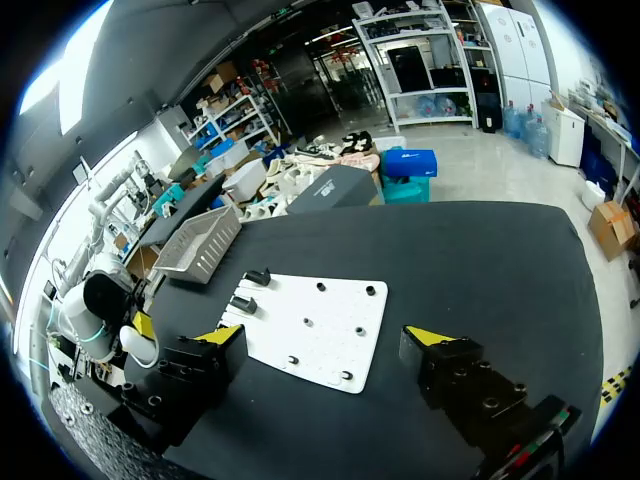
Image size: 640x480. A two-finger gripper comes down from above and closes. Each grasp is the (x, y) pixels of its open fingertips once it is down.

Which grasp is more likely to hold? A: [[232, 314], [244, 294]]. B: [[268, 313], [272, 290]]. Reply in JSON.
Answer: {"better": "A", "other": "misses"}

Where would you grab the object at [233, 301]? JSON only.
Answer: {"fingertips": [[244, 318], [248, 297]]}

